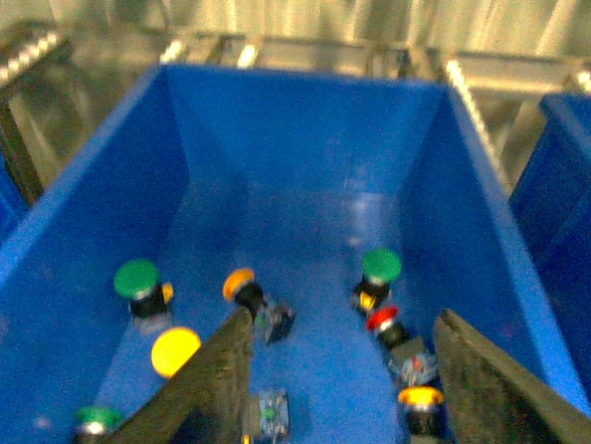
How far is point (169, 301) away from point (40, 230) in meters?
0.17

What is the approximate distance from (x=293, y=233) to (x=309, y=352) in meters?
0.18

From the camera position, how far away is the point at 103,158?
0.37m

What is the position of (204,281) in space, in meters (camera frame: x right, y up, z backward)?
(-0.106, -0.069, -0.465)

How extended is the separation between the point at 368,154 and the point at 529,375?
0.50 meters

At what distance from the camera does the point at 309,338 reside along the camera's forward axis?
0.41 meters

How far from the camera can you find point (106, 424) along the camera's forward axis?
32.9 cm

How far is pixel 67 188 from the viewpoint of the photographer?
1.054ft

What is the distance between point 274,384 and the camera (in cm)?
37.2

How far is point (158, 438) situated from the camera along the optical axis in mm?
62

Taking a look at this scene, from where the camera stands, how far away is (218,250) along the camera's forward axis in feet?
1.66

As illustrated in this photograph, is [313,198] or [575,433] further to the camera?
[313,198]

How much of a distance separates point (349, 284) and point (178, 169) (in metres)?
0.28

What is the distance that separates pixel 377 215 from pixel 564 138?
0.24m

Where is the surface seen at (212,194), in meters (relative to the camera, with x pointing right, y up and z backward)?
(-0.121, 0.040, -0.585)

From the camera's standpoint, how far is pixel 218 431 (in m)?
0.07

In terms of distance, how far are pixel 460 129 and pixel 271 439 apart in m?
0.35

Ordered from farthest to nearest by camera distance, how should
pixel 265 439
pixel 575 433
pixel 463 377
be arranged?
pixel 265 439 > pixel 463 377 > pixel 575 433

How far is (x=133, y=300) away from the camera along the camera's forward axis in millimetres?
379

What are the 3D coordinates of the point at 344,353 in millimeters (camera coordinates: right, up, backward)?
(50, -134, -400)

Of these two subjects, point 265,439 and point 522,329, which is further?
point 265,439

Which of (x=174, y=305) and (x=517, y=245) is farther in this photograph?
(x=174, y=305)

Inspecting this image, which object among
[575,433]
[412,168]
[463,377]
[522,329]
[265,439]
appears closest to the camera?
[575,433]
